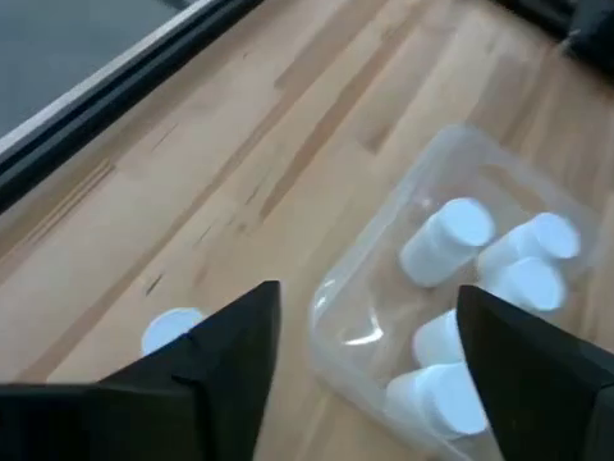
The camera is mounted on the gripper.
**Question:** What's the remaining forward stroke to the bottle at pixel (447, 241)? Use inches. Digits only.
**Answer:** 6

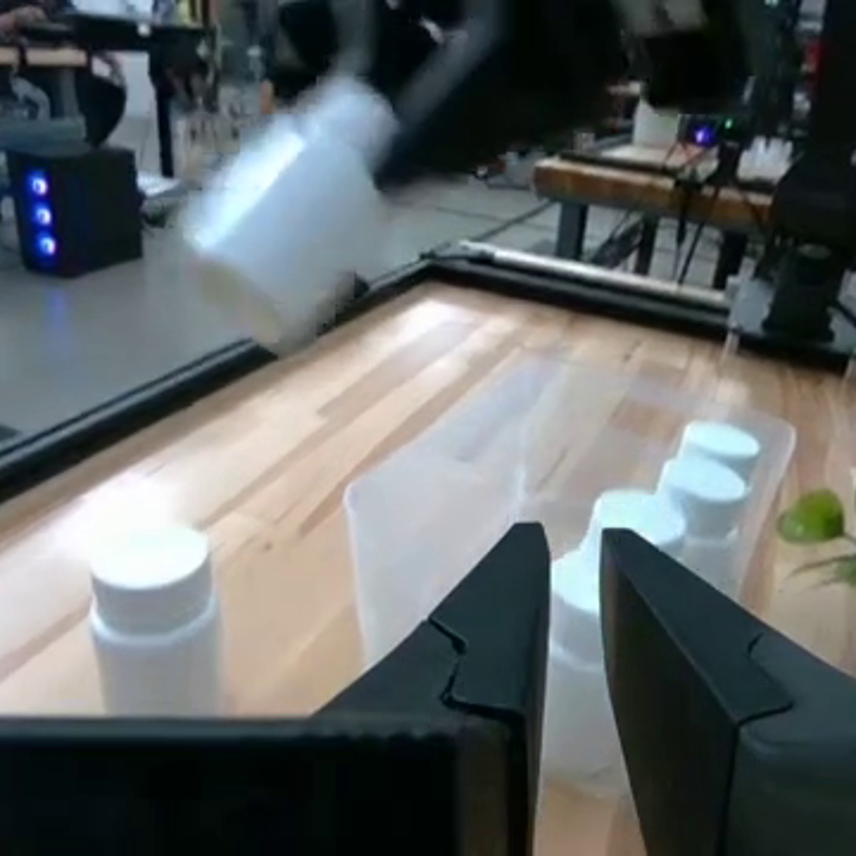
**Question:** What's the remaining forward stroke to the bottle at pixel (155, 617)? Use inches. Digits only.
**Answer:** 4

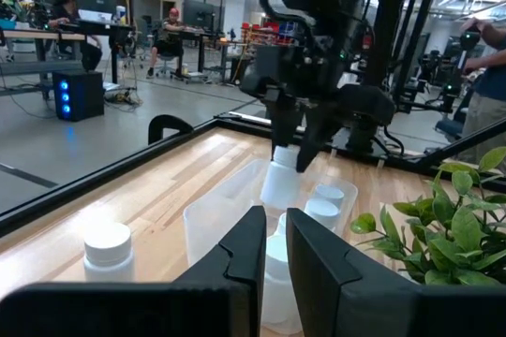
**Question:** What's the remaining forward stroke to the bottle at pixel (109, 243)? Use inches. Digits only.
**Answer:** 4

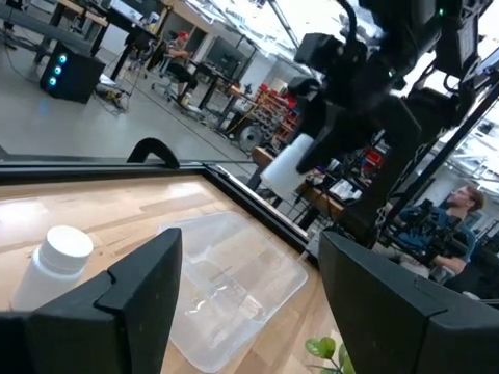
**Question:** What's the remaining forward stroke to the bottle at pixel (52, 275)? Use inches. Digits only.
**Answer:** 5

